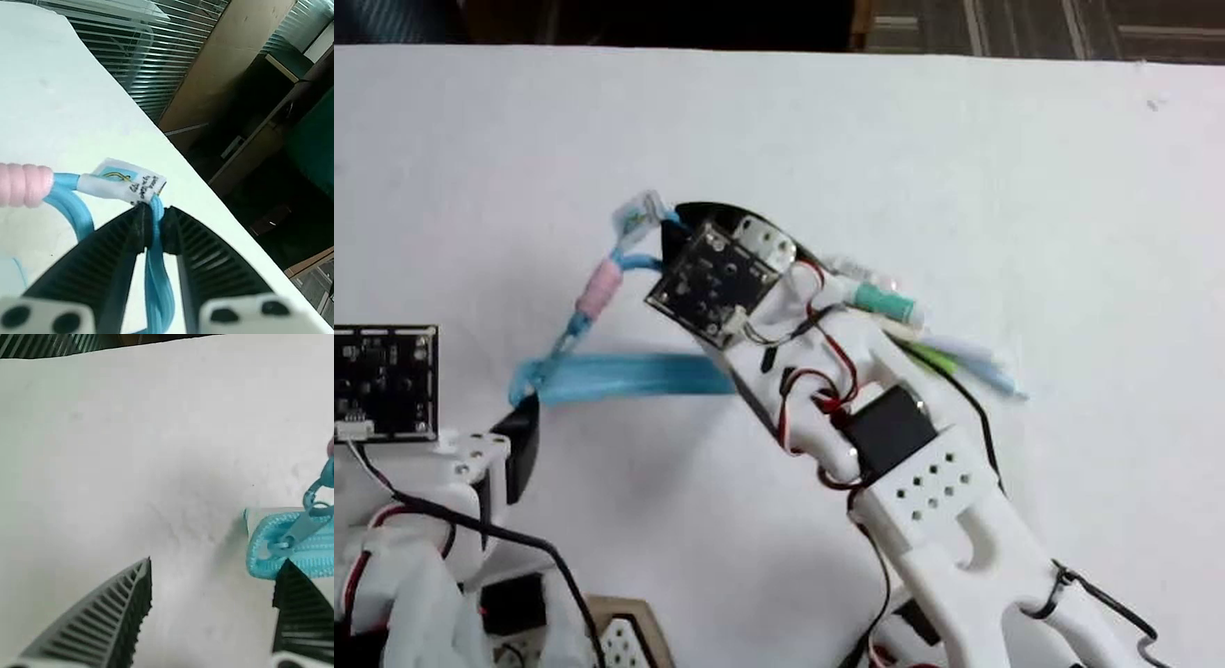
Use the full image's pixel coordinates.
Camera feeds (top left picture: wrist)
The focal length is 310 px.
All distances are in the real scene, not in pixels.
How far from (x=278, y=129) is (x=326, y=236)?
46.7 centimetres

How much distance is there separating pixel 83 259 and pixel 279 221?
1.056 metres

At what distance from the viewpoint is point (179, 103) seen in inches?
57.89

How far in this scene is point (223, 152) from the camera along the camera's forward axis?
224.9cm

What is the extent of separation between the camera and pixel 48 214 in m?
0.334

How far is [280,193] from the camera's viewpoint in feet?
3.410

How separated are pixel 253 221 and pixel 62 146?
0.891 meters

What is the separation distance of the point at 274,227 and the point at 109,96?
31.28 inches

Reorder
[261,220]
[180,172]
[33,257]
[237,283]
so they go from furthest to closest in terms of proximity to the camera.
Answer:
[261,220], [180,172], [33,257], [237,283]

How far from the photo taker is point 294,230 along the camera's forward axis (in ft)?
3.355

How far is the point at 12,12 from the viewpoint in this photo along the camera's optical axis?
0.569 m

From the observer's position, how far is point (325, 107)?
2.922 ft

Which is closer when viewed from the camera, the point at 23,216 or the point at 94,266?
the point at 94,266

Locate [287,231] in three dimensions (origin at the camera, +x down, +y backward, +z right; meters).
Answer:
(0.215, -1.043, 0.401)

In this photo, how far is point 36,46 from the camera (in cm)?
53.1

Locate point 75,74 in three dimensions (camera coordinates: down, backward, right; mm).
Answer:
(-154, -530, -153)

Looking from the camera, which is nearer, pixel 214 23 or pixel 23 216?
pixel 23 216
